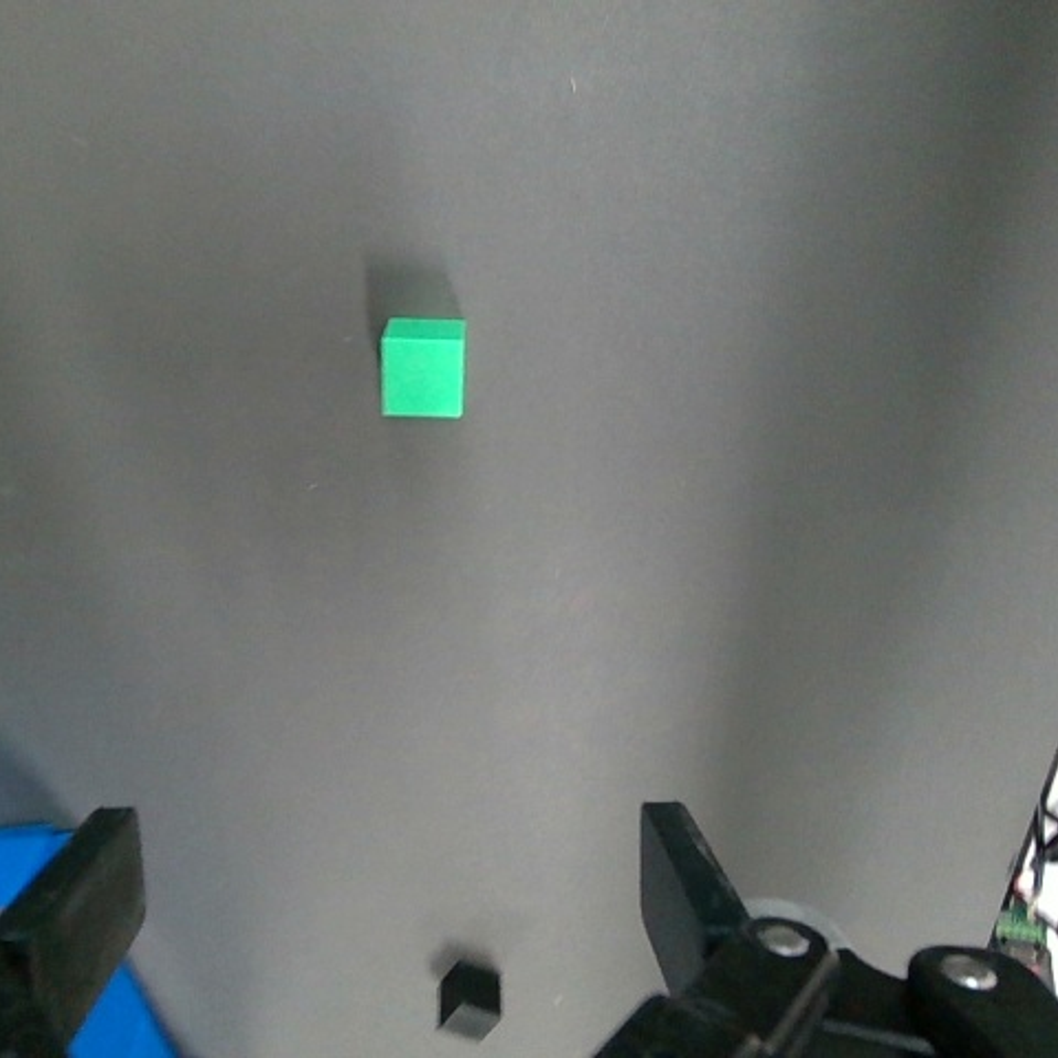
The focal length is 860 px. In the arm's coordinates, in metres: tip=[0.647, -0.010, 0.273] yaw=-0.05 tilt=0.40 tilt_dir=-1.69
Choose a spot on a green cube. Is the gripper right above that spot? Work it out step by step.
Green cube: pixel (422, 366)
Where the gripper would land: (439, 398)
Gap right in the picture ≈ -0.006 m
Gap up in the picture ≈ 0.025 m
Picture right, in the arm's axes = (cos(yaw), sin(yaw)) = (cos(-0.05), sin(-0.05)) = (0.999, -0.050)
Picture up, in the arm's axes = (-sin(yaw), cos(yaw)) = (0.050, 0.999)
Move = gap right × picture right + gap up × picture up = -0.006 × (0.999, -0.050) + 0.025 × (0.050, 0.999) = (-0.005, 0.025) m
Goal = tip + move = (0.647, -0.010) + (-0.005, 0.025) = (0.642, 0.015) m
Length of the move = √((-0.005)² + 0.025²) = 0.025 m
Lined up (within 0.02 m)? 0.025 ≥ 0.02, so no
